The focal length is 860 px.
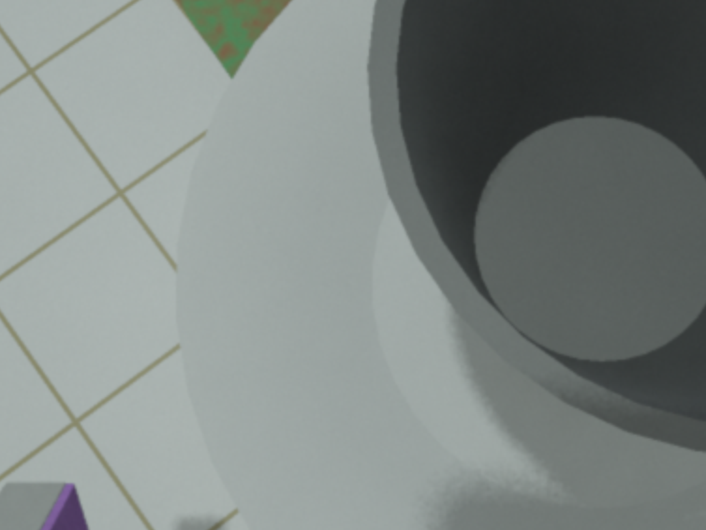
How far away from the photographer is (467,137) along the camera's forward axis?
142mm

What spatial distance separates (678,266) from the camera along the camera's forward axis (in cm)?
16.4

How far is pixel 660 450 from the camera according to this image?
0.163 m

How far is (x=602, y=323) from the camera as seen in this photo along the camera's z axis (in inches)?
6.43

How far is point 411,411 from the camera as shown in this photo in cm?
16.9

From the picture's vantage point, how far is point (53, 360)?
0.603 feet

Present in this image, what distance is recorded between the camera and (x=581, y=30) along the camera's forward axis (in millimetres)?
141

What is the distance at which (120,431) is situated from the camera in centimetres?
18.0
